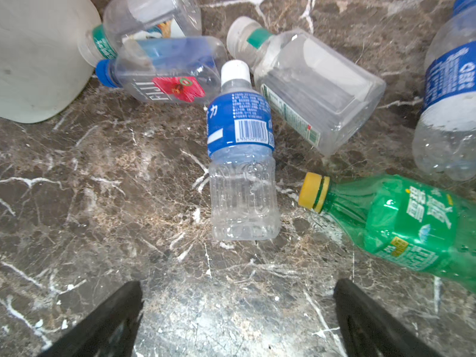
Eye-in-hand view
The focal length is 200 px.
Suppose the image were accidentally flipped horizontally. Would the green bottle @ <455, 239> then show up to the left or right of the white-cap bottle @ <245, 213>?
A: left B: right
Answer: A
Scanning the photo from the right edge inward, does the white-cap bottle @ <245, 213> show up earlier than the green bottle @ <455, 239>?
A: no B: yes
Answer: A
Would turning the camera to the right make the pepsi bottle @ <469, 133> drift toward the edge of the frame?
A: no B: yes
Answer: A
